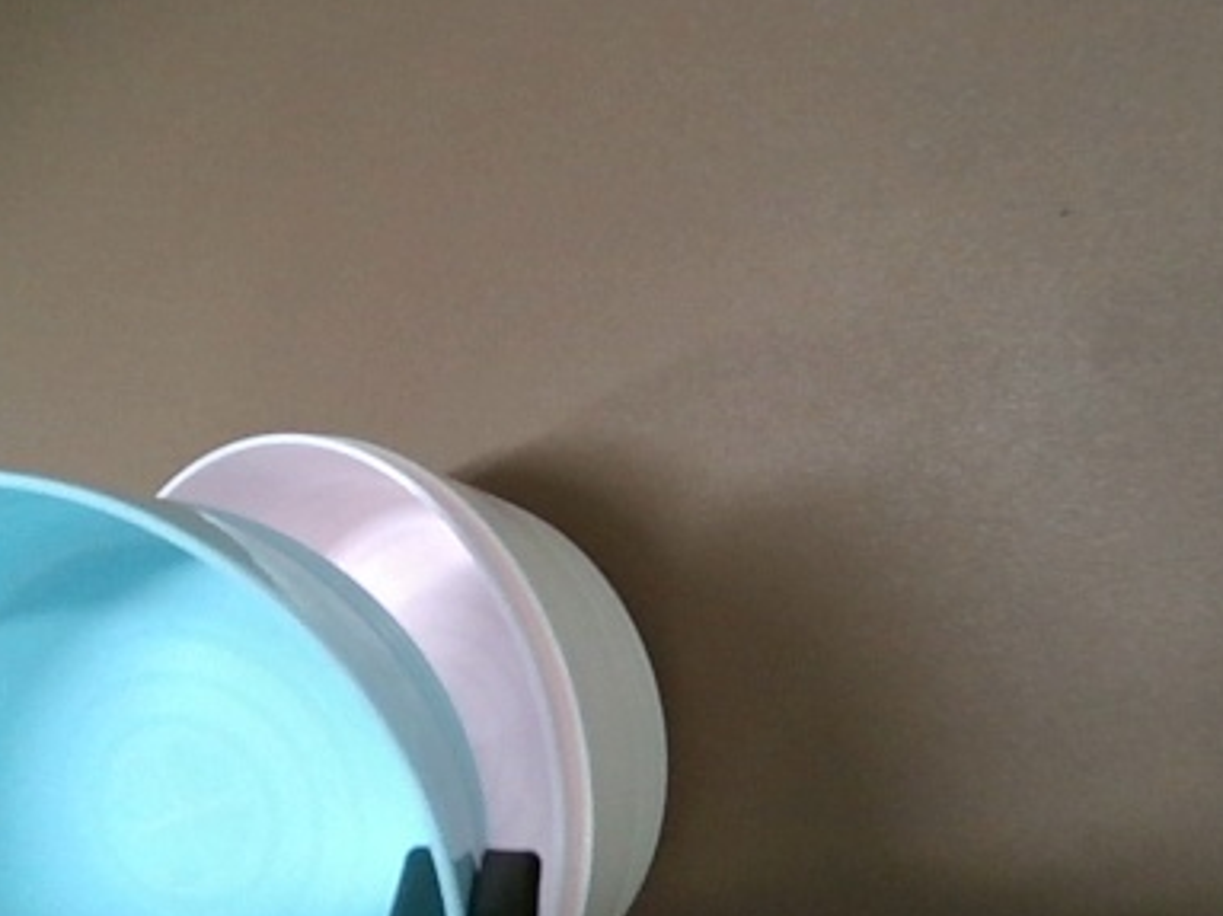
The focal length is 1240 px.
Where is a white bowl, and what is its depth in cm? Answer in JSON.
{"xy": [534, 649], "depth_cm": 20.4}
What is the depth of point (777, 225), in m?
0.225
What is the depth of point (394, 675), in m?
0.155
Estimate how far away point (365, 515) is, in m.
0.254
